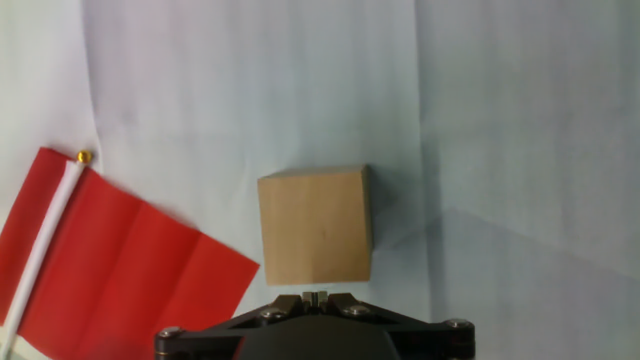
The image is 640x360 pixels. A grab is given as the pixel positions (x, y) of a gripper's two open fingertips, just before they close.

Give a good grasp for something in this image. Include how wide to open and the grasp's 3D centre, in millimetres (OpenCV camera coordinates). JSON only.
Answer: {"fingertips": [[255, 223], [384, 215]], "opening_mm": 80, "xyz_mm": [-2, 27, 277]}

